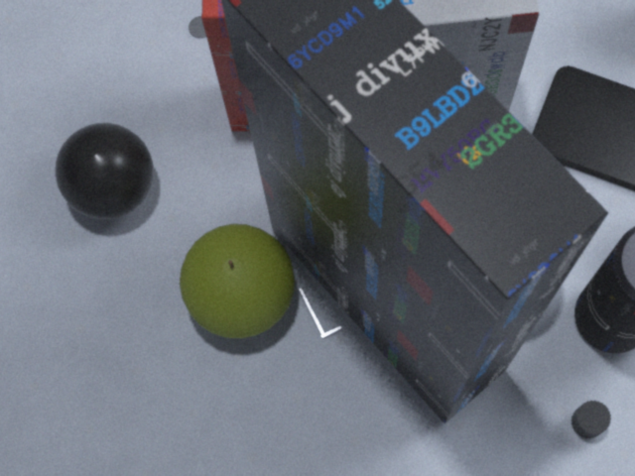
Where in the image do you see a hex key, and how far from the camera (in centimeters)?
(316, 318), 79.0 centimeters

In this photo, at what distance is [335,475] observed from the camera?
760mm

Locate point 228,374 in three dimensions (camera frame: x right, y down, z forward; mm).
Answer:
(-60, 93, 783)

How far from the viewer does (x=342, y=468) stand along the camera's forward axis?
0.76 meters

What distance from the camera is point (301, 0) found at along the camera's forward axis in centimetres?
49.2

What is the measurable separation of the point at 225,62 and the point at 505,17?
7.03 inches

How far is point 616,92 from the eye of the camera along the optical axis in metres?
0.83

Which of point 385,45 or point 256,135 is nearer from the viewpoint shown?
point 385,45

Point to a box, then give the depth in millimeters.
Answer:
[406, 186], 465 millimeters

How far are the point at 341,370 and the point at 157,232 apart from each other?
0.538 feet

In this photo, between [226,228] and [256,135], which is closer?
[256,135]

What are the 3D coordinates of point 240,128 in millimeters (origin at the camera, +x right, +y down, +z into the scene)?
(-56, -79, 831)

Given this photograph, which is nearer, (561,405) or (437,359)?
(437,359)

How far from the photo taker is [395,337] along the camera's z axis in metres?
0.70

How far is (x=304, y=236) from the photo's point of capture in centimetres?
72.6

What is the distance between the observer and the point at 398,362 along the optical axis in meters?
0.75

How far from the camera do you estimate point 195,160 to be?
831 millimetres

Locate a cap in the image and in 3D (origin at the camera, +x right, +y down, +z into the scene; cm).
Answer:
(590,419), at (17.8, 11.8, 74.3)

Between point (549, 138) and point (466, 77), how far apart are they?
13.98 inches

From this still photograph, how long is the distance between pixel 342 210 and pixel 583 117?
307mm
